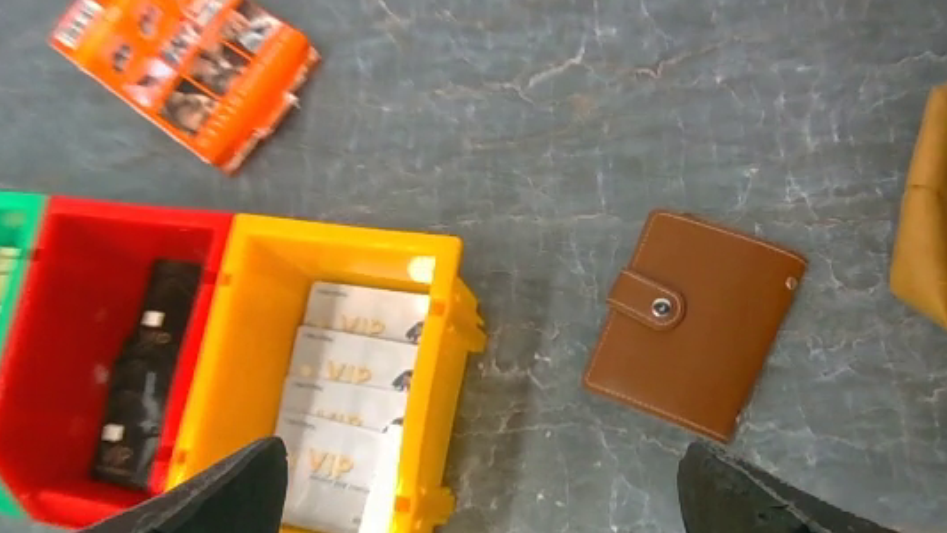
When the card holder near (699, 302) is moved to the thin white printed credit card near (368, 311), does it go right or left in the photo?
left
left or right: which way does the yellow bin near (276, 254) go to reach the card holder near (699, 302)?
right
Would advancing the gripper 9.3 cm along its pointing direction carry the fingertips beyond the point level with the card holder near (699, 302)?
no
